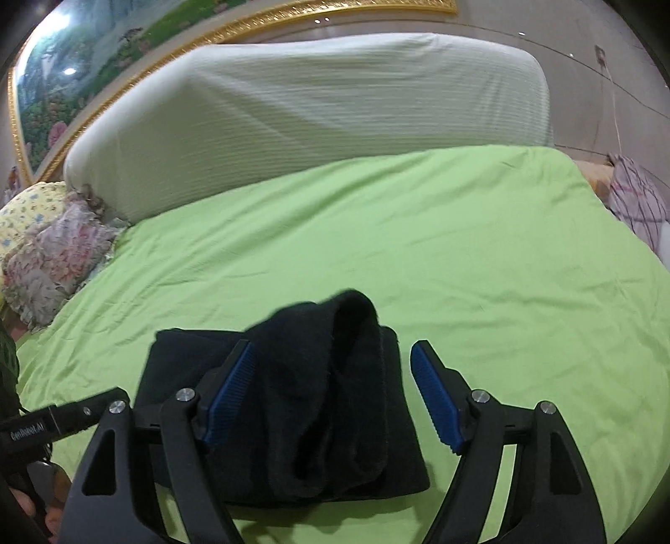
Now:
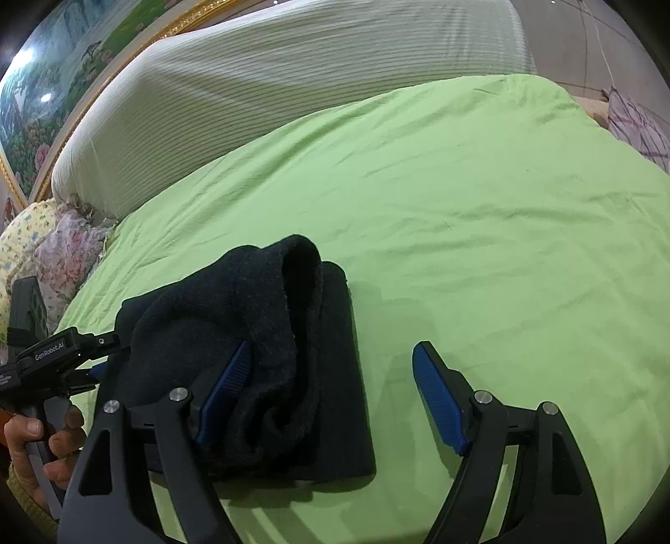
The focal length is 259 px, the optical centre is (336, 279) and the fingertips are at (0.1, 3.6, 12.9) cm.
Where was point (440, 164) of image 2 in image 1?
[473, 243]
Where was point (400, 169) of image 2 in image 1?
[440, 243]
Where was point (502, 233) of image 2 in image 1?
[520, 316]
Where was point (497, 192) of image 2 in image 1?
[517, 278]
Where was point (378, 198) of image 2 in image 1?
[423, 270]
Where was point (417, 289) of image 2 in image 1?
[460, 358]
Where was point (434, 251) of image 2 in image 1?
[471, 328]
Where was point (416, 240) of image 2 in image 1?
[456, 317]
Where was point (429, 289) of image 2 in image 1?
[468, 359]
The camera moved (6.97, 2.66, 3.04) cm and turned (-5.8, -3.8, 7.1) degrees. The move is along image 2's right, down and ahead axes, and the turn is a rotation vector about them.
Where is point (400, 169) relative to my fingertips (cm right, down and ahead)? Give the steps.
Match in image 1: (440, 243)
Lens distortion: small
Without the rotation = (440, 243) rotated by (5.8, 3.8, -7.1) degrees = (456, 200)
Disparity in x = 456 - 400 = 56 px
Pixels from centre = 456 - 336 = 120 px
Depth = (focal length · move right - pixels from centre · move ahead) / disparity = (259 · 6.97 - 120 · 3.04) / 56 = (1805.23 - 364.8) / 56 = 1440.43 / 56 = 25.7 cm
Right of the camera ≈ 7.0 cm
Down from the camera ≈ -12.0 cm
From the fingertips = (right, down, depth) - fingertips = (7.0, -12.0, 25.7) - (0.1, 3.6, 12.9) = (6.9, -15.6, 12.8) cm
Between the fingers? no
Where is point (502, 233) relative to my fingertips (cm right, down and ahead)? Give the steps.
Match in image 1: (520, 316)
Lens distortion: too large to triangulate
Depth ≈ 16.1 cm
Right of the camera ≈ 12.3 cm
Down from the camera ≈ -3.5 cm
From the fingertips = (right, down, depth) - fingertips = (12.3, -3.5, 16.1) - (0.1, 3.6, 12.9) = (12.2, -7.1, 3.2) cm
Between the fingers? no
